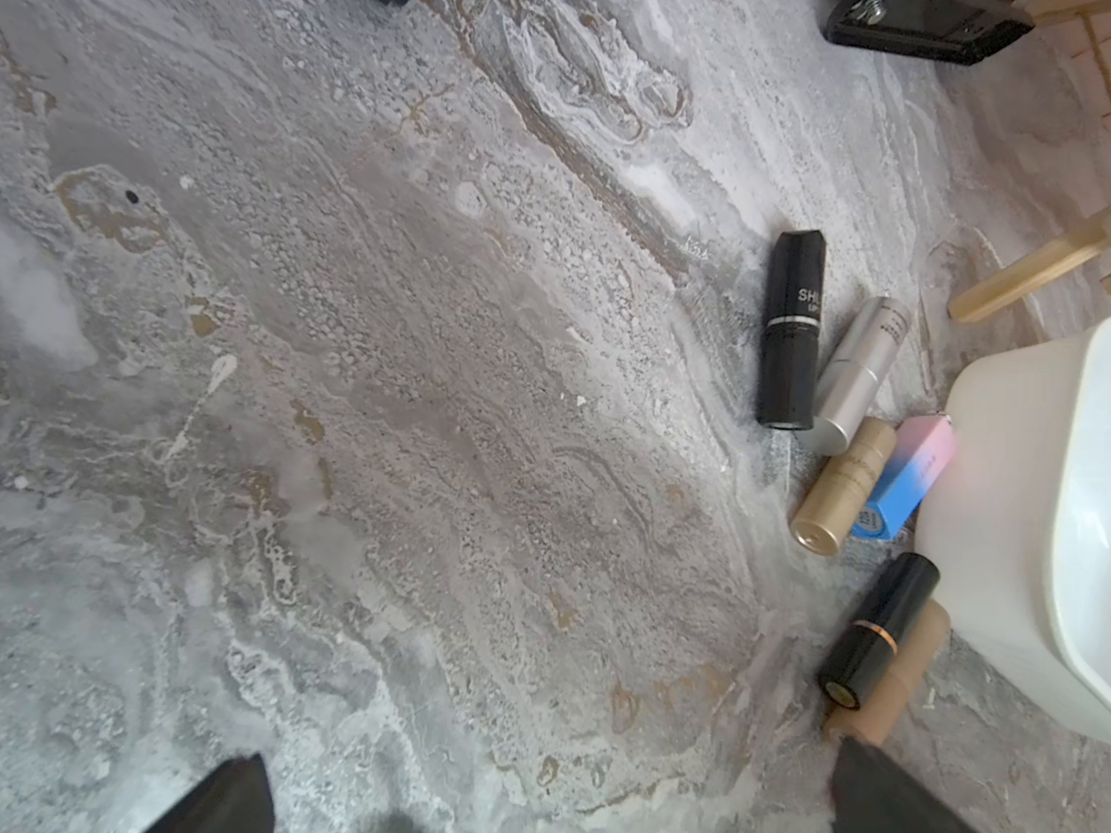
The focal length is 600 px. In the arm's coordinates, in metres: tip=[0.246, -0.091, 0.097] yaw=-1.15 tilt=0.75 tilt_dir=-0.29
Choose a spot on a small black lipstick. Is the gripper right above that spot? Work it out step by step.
Small black lipstick: pixel (798, 256)
Spot straight below the gripper: (395, 650)
Gap right in the image ~ 0.156 m
Gap up in the image ~ 0.128 m
Image right, in the arm's axes = (cos(yaw), sin(yaw)) = (cos(-1.15), sin(-1.15)) = (0.408, -0.913)
Image up, in the arm's axes = (-sin(yaw), cos(yaw)) = (0.913, 0.408)
Move = gap right * image right + gap up * image up = 0.156 * (0.408, -0.913) + 0.128 * (0.913, 0.408) = (0.181, -0.090) m
Goal = tip + move = (0.246, -0.091) + (0.181, -0.090) = (0.427, -0.181) m
Length of the move = sqrt(0.181**2 + (-0.090)**2) = 0.202 m
Lined up (within 0.02 m)? 0.202 >= 0.02, so no
